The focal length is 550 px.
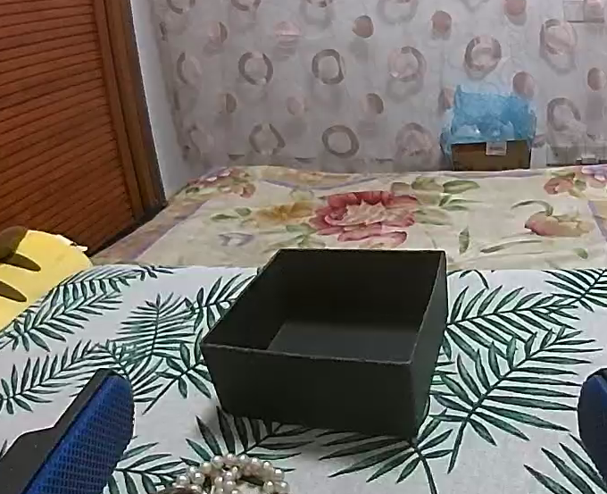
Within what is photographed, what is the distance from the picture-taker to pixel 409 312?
1.288 feet

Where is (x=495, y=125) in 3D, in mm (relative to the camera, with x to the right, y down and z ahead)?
(745, -472, 2015)

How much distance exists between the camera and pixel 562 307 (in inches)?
14.83

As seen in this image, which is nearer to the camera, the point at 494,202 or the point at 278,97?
the point at 494,202

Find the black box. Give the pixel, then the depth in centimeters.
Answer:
(332, 335), 40.3 centimeters

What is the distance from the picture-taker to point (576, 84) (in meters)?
1.92

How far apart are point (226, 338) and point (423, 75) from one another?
1988 millimetres

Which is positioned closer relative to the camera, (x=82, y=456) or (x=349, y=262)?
(x=82, y=456)

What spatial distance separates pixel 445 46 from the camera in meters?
2.04

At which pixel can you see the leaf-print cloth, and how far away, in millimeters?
[535, 410], 294 millimeters

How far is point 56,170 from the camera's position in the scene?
4.038ft

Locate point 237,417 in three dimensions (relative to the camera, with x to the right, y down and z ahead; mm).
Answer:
(-43, 109, 341)

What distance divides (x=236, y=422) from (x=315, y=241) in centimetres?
93.3

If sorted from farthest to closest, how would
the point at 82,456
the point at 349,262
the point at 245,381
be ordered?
the point at 349,262, the point at 245,381, the point at 82,456

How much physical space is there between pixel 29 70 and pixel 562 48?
1.86m

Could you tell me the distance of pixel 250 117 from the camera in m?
2.37

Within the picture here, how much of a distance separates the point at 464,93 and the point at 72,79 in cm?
149.9

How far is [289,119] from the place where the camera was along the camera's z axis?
2331mm

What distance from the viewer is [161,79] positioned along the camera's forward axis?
241.0 centimetres
